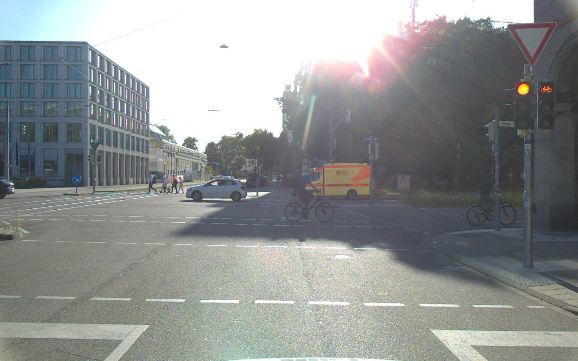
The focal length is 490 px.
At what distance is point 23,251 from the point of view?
975 centimetres

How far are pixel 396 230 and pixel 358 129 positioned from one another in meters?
29.5

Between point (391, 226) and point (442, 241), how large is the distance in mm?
3840

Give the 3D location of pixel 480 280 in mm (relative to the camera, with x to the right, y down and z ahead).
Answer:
(3023, 1590, 7869)

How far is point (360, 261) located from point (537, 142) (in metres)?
8.15

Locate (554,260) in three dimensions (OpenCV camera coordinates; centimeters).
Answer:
(488, 148, 910)

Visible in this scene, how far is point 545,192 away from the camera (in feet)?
46.1

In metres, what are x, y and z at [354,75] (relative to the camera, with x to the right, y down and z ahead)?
(5.53, -8.85, 44.09)

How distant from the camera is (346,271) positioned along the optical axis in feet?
27.6

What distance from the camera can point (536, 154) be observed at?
14502 mm

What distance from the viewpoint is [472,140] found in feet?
141

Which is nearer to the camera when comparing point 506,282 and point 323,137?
point 506,282

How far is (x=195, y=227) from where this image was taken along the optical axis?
1488 centimetres

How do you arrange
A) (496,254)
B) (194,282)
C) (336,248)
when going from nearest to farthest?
(194,282) → (496,254) → (336,248)

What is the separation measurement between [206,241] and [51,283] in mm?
5114

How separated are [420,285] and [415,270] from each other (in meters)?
1.25

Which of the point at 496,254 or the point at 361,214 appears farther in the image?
the point at 361,214

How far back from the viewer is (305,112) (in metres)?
48.6

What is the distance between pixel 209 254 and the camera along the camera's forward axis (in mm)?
9978

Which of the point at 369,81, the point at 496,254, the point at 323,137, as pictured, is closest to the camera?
the point at 496,254

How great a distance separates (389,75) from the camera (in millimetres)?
42152

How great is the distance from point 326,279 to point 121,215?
1317cm

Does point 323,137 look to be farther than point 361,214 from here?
Yes
